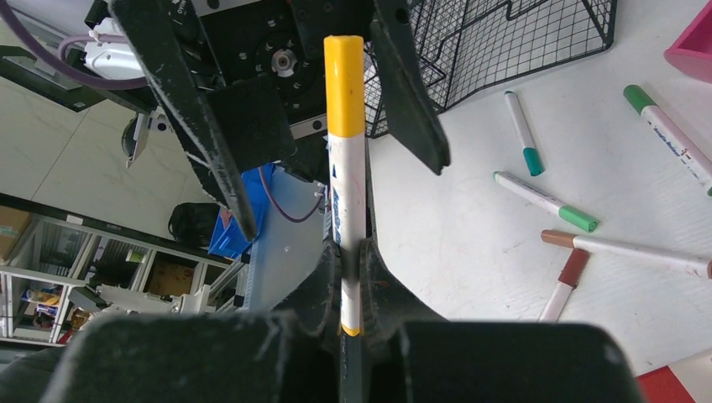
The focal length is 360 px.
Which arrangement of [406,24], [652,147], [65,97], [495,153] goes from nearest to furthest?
[406,24] < [652,147] < [495,153] < [65,97]

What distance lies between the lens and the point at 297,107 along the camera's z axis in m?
0.227

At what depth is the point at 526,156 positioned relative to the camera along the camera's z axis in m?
0.375

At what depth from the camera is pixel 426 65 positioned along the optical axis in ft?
1.806

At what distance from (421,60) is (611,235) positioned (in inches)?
16.78

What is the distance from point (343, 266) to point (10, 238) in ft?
9.507

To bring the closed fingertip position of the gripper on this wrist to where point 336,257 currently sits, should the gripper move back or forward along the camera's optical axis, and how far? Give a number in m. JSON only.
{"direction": "back", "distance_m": 0.029}

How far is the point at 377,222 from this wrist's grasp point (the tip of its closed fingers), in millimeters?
420

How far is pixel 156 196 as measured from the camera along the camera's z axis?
2656 millimetres

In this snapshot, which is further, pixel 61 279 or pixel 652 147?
pixel 61 279

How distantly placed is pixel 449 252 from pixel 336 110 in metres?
0.342

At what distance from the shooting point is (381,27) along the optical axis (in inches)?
7.24

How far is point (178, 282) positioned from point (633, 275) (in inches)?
116.16

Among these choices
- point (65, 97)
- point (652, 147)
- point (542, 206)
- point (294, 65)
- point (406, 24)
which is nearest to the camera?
point (406, 24)

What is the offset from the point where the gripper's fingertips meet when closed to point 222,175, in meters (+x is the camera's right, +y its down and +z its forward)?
(-0.056, -0.030, 0.006)

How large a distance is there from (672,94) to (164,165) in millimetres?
2993

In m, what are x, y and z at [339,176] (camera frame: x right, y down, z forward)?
(-0.006, -0.010, 0.128)

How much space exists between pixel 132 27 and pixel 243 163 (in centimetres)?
8.5

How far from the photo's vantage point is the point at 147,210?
2.594m

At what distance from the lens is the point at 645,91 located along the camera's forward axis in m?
0.310

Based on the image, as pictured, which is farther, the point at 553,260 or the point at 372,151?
the point at 372,151

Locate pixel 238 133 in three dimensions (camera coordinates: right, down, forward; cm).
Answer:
(-6.8, -4.0, 20.7)

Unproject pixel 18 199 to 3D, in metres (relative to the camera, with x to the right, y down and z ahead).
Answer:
(-2.066, -0.032, 2.191)

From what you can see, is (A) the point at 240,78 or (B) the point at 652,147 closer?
(A) the point at 240,78

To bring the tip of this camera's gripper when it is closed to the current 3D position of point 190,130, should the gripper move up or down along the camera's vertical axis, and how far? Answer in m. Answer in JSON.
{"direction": "up", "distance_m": 0.051}

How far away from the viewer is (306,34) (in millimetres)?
197

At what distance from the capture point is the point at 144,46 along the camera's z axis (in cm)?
16.1
